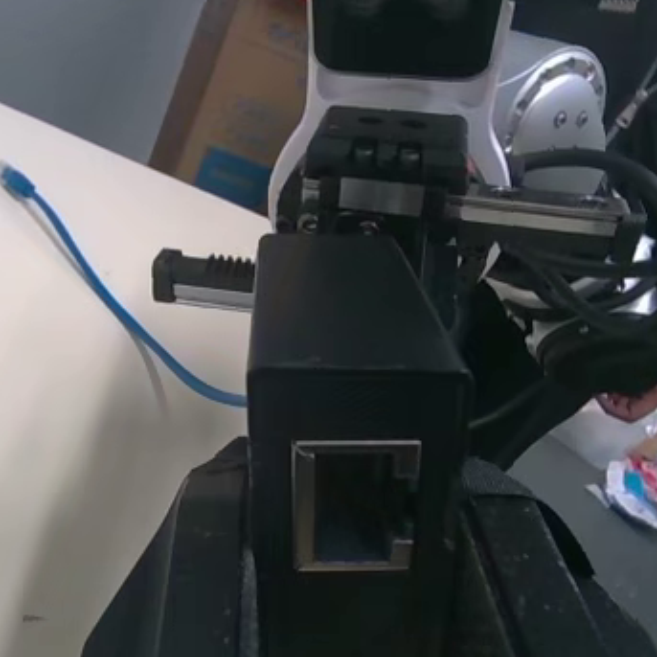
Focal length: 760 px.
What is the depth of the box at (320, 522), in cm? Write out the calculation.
Actual span ≈ 1.9 cm
Edges: (249, 522), (447, 522)
Apparent span = 447 − 249 = 198 px
Distance from the camera = focal length × actual span ÷ apparent span = 760 × 1.9 ÷ 198 = 7.3 cm
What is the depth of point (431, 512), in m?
0.07
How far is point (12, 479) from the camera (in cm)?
28.0
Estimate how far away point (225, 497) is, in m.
0.08
